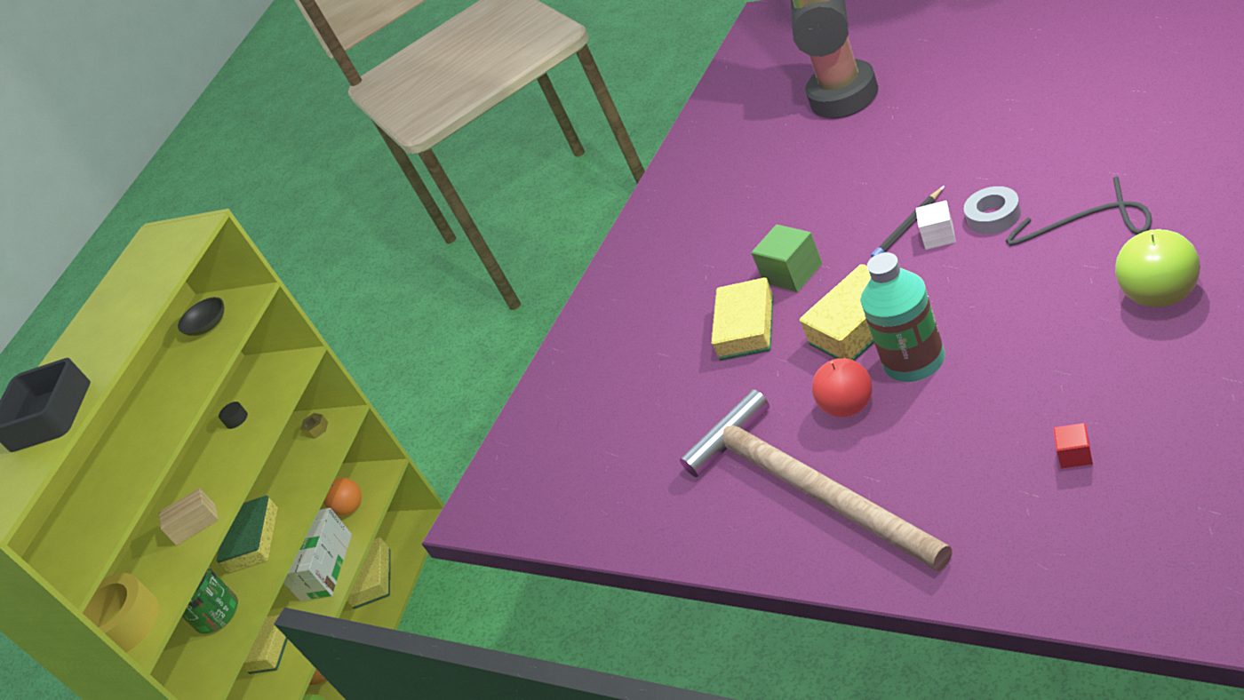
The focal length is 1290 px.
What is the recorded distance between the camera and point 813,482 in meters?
1.252

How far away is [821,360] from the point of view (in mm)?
1404

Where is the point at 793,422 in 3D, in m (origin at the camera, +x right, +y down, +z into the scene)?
(0.179, 0.076, 1.354)

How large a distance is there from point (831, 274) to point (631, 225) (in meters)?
0.330

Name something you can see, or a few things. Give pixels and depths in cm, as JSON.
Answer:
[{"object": "bottle", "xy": [901, 321], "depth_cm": 127.6}, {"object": "hammer", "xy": [809, 481], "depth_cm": 125.5}]

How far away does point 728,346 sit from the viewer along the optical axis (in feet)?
4.744

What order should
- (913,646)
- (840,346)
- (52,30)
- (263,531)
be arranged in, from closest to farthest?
(840,346) → (913,646) → (263,531) → (52,30)

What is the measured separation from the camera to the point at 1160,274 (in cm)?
123.1

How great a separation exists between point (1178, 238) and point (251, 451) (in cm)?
137.6

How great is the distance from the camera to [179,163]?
402.8 cm

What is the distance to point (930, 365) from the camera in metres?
1.321

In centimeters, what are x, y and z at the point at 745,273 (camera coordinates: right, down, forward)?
(14.9, -9.3, 155.9)

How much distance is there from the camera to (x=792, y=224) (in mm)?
1593

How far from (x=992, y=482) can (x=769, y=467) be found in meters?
0.218

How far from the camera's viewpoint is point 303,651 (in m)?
1.298

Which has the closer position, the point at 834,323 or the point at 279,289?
the point at 834,323

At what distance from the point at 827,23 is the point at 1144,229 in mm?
488

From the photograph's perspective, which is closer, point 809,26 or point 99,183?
point 809,26
